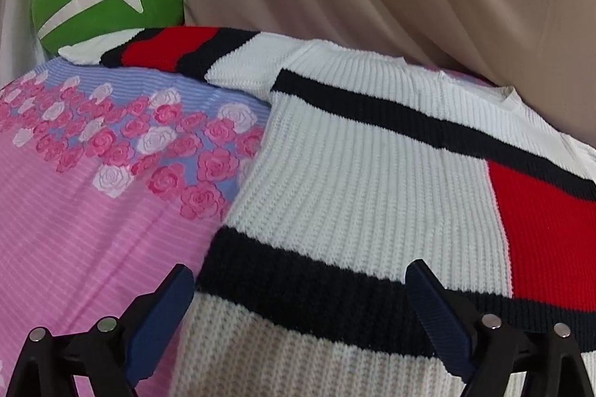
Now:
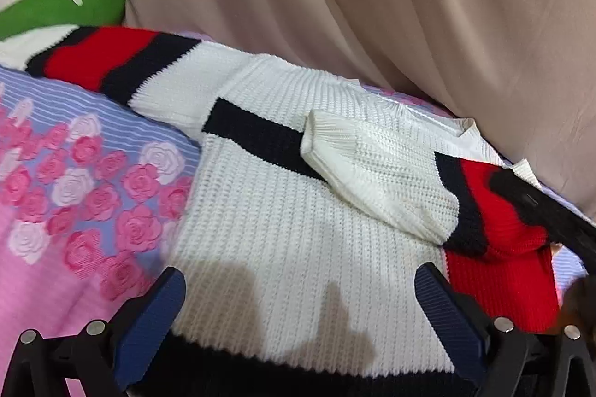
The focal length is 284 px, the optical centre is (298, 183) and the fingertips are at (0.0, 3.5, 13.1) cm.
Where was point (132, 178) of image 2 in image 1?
[212, 128]
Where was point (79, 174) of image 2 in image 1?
[162, 130]
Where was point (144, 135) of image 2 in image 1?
[219, 99]
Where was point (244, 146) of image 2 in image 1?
[308, 100]
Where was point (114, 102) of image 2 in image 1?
[189, 79]
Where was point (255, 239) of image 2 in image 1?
[320, 168]
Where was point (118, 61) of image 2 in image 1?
[189, 50]
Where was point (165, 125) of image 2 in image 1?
[237, 92]
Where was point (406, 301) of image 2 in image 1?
[459, 226]
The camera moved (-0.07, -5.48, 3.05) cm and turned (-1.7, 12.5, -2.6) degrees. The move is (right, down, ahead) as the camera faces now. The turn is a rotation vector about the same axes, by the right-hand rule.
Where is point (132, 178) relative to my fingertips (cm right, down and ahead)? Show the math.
Same point in image 1: (212, 128)
Lens distortion: noticeable, but triangulation still works here
With the camera's turn undone = (212, 128) rotated by (1.7, -12.5, 2.6) degrees = (141, 108)
Parallax in y = 108 − 178 = -70 px
Pixels from centre = 108 − 183 = -75 px
Depth = (focal length × move down − pixels from centre × move ahead) / parallax = (284 × (-5.48) − (-75) × 3.05) / (-70) = (-1556.32 − (-228.75)) / (-70) = -1327.57 / (-70) = 19.0 cm
Right of the camera ≈ -12.6 cm
Down from the camera ≈ -0.4 cm
From the fingertips = (right, down, depth) − fingertips = (-12.6, -0.4, 19.0) − (0.0, 3.5, 13.1) = (-12.6, -3.9, 5.9) cm
Between the fingers? no
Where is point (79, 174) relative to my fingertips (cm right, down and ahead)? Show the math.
Same point in image 1: (162, 130)
Lens distortion: too large to triangulate
Estimated depth ≈ 17.0 cm
Right of the camera ≈ -16.9 cm
Down from the camera ≈ -0.7 cm
From the fingertips = (right, down, depth) − fingertips = (-16.9, -0.7, 17.0) − (0.0, 3.5, 13.1) = (-16.9, -4.2, 3.9) cm
Between the fingers? no
